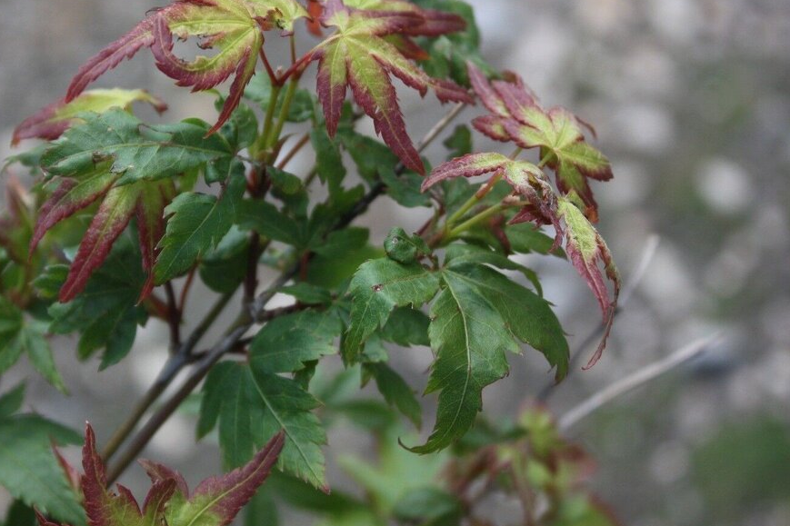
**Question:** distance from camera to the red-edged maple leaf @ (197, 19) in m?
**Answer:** 0.353 m.

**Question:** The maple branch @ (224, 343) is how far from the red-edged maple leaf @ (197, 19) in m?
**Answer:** 0.092 m.

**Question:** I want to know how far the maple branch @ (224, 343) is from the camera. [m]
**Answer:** 0.398 m.

